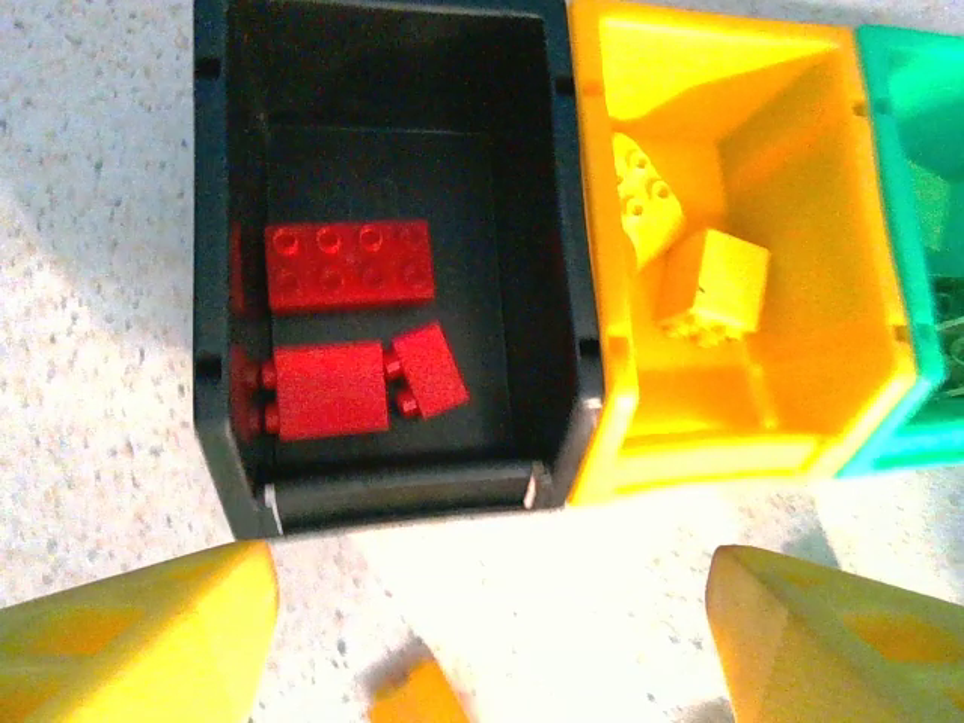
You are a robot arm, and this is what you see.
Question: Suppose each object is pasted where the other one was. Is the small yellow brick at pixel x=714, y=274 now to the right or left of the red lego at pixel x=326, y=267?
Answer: Left

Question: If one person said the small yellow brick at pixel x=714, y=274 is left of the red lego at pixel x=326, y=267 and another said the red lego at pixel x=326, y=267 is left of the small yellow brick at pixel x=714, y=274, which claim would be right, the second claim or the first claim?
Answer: The second claim

